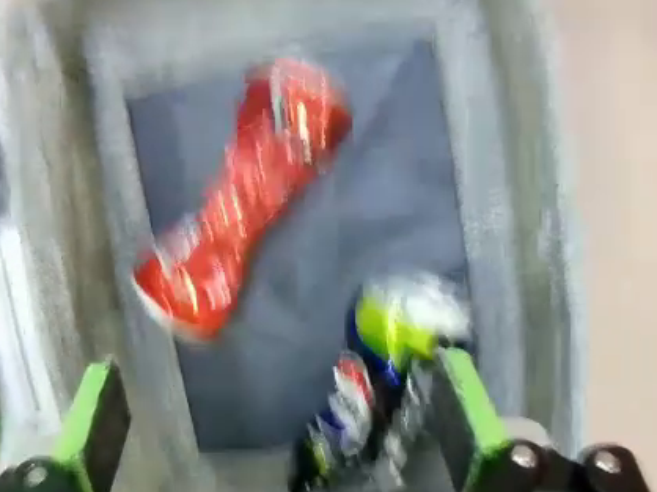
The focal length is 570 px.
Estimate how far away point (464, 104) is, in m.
0.265
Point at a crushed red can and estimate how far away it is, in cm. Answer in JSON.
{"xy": [291, 126], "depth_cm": 23.5}
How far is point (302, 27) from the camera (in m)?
0.272
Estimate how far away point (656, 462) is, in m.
0.275
